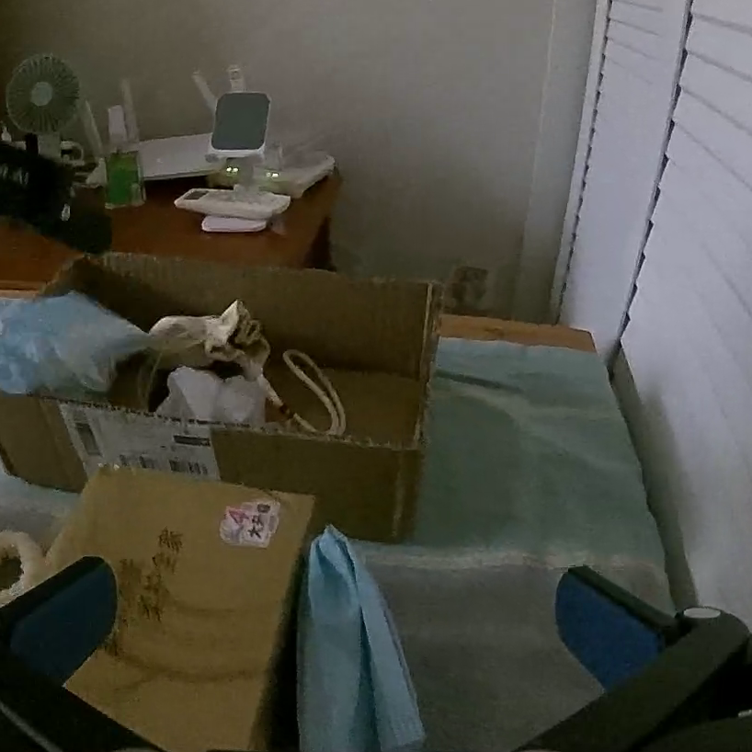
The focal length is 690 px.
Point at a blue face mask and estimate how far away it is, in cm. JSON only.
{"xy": [354, 698], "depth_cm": 21.6}
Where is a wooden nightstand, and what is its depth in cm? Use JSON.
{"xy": [6, 258], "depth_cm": 71.5}
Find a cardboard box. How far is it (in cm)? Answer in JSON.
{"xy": [374, 333], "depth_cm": 40.5}
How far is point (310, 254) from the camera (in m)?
0.806
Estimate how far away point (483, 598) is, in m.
0.292
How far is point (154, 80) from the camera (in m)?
0.910
